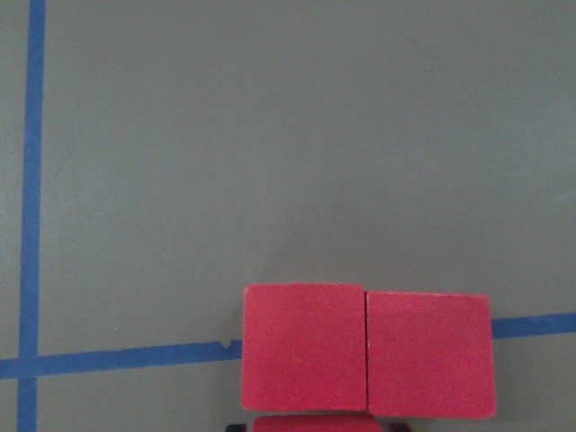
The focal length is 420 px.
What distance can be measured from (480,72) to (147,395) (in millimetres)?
256

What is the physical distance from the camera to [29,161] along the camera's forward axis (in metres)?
0.235

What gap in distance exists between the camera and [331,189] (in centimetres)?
23.2

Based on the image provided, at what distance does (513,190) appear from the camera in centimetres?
23.1

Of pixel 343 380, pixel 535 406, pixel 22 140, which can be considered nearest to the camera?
pixel 343 380

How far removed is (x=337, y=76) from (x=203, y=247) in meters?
0.125

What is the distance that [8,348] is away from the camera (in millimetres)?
216

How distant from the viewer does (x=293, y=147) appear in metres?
0.236

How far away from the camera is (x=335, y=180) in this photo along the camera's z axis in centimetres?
23.3

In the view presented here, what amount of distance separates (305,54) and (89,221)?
0.510ft

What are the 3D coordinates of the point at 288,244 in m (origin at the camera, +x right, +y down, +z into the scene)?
(0.000, 0.014, 0.227)

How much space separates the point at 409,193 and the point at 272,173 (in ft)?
0.251

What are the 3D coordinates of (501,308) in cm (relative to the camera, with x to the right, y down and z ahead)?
(11.2, 4.8, 21.9)

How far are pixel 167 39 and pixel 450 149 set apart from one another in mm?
177

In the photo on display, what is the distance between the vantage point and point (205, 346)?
217 millimetres

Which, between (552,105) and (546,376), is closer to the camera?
(546,376)

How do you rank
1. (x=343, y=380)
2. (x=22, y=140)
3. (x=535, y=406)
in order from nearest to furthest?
(x=343, y=380)
(x=535, y=406)
(x=22, y=140)

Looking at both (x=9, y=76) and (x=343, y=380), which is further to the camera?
(x=9, y=76)

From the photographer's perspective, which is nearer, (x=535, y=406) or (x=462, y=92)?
(x=535, y=406)

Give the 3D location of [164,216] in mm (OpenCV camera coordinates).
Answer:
(-68, -1, 229)

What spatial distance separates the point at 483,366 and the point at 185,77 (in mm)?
214

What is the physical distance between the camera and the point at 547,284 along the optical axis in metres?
0.221

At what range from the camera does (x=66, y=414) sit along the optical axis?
211mm
